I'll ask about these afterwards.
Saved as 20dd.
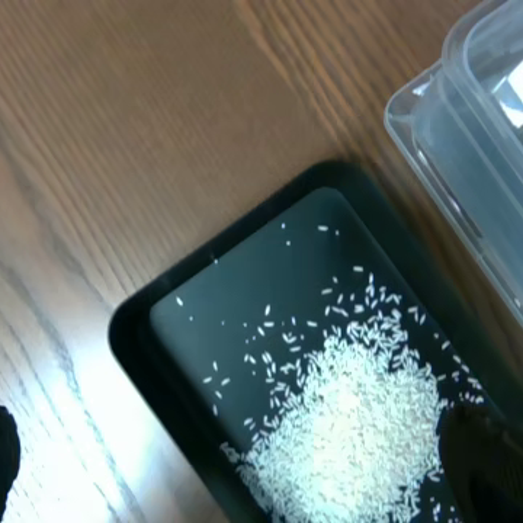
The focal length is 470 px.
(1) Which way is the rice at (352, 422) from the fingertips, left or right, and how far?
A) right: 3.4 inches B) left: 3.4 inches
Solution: A
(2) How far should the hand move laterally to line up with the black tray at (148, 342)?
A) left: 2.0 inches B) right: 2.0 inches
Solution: A
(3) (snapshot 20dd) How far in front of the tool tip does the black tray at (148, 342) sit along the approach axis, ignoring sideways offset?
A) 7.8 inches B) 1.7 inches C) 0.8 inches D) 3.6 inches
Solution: A
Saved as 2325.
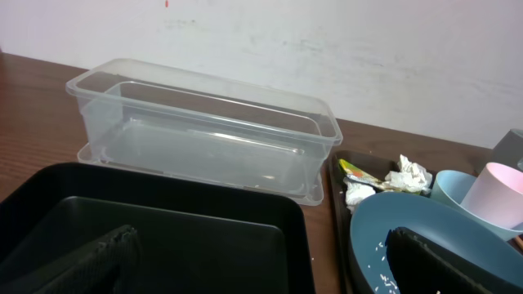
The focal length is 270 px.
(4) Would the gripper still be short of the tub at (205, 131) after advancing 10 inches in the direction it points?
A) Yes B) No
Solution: B
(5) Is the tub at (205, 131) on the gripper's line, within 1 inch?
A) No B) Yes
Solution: A
